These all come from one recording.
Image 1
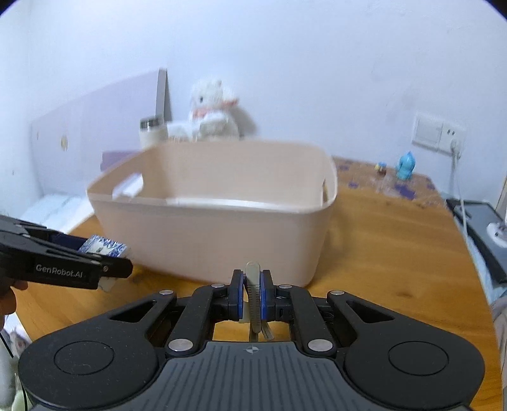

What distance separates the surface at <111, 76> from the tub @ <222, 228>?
99.6cm

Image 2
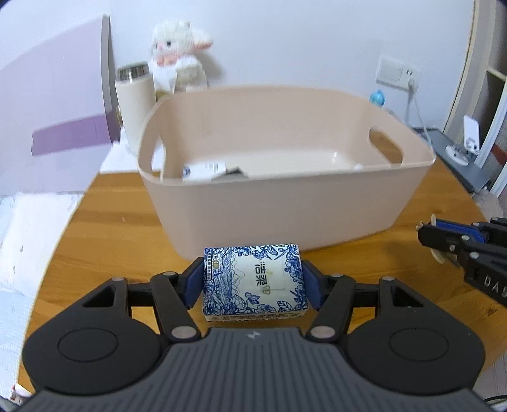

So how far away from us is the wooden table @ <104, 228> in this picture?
26.0cm

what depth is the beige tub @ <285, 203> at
17.3cm

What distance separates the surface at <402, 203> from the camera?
22.4cm

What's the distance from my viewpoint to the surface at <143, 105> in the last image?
32.3cm

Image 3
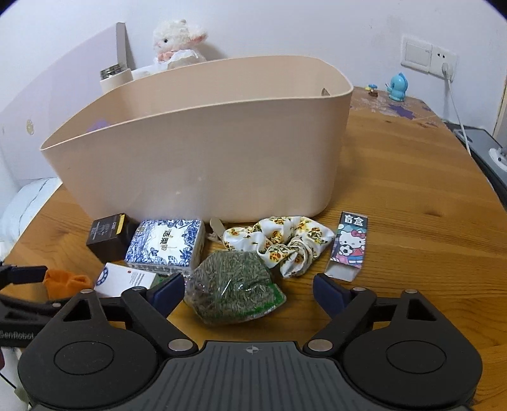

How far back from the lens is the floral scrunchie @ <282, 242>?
17.3cm

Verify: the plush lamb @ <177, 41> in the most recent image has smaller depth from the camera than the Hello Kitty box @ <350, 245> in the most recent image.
nope

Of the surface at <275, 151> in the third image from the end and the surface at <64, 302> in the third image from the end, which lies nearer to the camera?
the surface at <64, 302> in the third image from the end

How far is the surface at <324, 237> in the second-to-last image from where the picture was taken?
22.6cm

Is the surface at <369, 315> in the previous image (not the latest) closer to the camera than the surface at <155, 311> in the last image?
nope

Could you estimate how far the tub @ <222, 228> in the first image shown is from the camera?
20.4cm

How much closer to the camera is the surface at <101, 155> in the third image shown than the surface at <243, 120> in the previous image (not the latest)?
17.7cm

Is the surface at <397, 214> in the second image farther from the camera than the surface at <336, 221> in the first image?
nope

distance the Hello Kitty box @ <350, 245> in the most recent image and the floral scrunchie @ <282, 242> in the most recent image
5.1cm

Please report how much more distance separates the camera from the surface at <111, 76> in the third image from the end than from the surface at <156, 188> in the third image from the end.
32.9cm

